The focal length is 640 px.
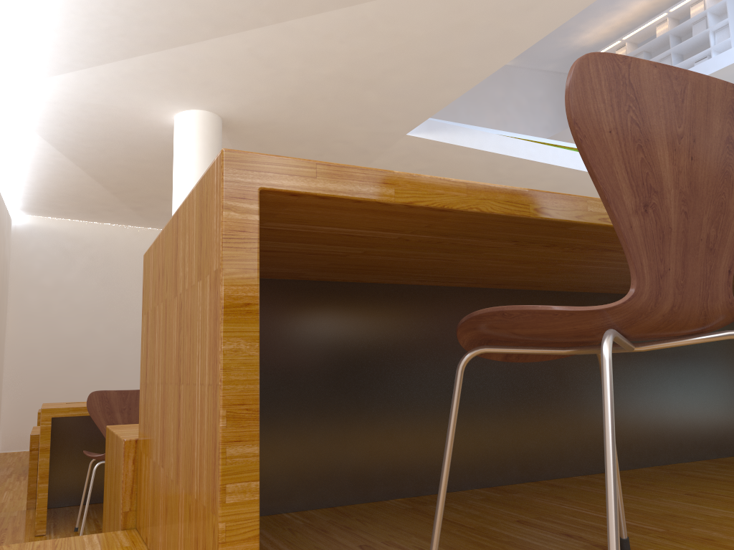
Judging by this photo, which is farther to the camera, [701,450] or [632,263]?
[701,450]

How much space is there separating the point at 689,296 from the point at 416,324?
38.0 inches

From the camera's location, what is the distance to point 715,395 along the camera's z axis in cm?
222

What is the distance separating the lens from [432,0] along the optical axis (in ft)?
14.3

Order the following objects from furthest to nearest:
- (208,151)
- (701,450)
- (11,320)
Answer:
(11,320) → (208,151) → (701,450)

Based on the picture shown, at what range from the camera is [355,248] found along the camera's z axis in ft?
3.98

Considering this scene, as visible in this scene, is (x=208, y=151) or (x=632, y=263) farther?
(x=208, y=151)

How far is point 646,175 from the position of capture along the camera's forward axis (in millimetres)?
772

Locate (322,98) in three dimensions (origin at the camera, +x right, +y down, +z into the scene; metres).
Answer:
(-0.40, -1.56, 5.62)

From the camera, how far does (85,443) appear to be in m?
3.86

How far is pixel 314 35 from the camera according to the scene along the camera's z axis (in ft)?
15.4

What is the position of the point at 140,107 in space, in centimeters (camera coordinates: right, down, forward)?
(-198, -147, 554)

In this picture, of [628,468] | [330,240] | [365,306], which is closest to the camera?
[330,240]

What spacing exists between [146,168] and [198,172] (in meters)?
1.80

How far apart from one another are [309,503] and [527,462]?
0.67 metres

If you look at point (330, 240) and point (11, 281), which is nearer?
point (330, 240)

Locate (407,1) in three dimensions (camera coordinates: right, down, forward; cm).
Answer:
(28, -188, 436)

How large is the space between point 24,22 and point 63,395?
19.7 ft

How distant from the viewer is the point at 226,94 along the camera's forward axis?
17.8 feet

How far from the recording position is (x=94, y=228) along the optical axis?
930 centimetres

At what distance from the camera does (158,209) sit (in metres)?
8.66

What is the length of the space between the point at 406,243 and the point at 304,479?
26.9 inches

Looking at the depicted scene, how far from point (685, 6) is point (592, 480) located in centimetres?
1134
